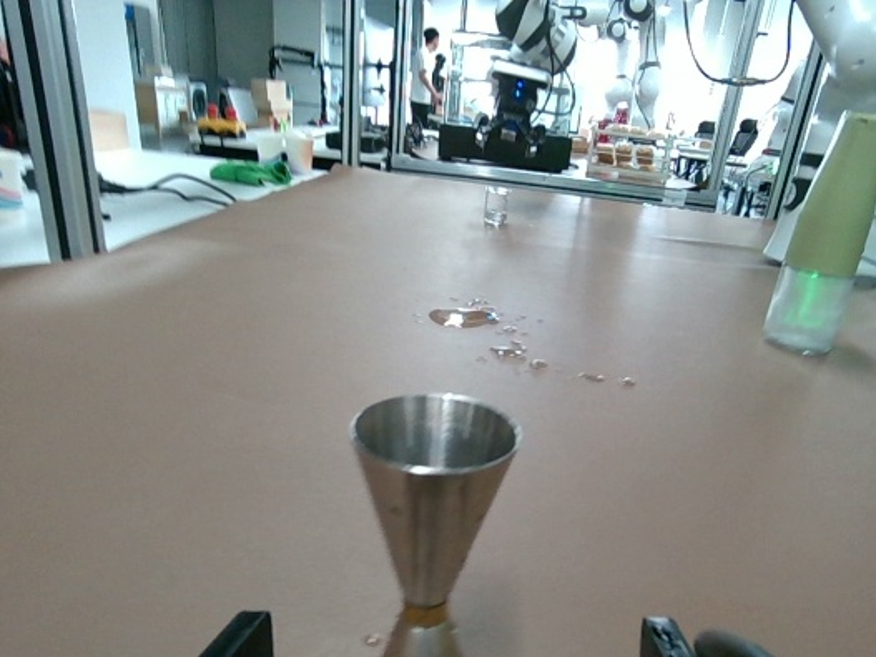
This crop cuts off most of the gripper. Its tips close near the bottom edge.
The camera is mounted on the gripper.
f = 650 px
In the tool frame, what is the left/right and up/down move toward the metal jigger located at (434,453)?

Left: 9 millimetres, up: 44 millimetres

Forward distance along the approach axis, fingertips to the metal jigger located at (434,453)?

40 millimetres

